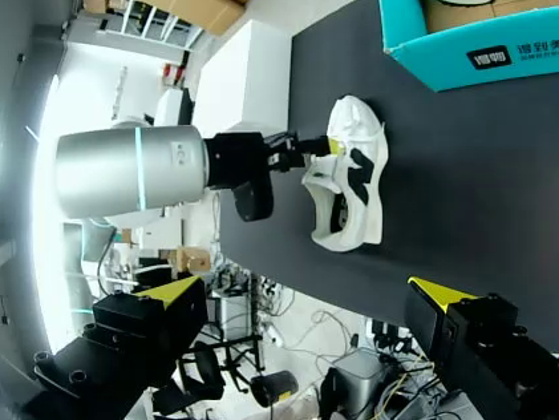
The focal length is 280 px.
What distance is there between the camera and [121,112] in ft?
13.305

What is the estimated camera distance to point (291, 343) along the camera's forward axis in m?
1.896

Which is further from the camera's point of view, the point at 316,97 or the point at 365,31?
the point at 316,97

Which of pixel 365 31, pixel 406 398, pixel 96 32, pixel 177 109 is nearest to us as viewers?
pixel 365 31

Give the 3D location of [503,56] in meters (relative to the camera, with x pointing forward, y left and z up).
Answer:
(0.228, -0.279, 0.188)

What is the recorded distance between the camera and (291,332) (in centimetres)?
190.1

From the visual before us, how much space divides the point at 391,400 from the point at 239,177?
4.057 ft

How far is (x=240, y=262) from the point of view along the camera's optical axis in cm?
90.9

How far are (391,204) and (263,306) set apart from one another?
1888 mm

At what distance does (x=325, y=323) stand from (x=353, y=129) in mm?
1449

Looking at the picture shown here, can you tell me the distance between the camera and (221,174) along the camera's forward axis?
1.098 feet

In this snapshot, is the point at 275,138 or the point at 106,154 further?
the point at 275,138

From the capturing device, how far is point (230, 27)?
10.364ft

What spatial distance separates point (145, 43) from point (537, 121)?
5.570m

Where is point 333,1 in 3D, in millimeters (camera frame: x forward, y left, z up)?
(1616, -365, 1512)

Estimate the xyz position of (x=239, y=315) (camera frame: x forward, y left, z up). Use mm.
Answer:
(2122, 328, -843)

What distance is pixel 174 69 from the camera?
4.554 m

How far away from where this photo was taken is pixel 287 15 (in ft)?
6.831

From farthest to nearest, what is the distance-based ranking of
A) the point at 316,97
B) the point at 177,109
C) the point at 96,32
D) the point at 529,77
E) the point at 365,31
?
the point at 96,32, the point at 177,109, the point at 316,97, the point at 365,31, the point at 529,77

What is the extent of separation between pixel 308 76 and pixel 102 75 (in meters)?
4.891

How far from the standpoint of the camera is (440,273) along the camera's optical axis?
0.388 meters

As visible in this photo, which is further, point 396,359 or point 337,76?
point 396,359

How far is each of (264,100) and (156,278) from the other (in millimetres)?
4121
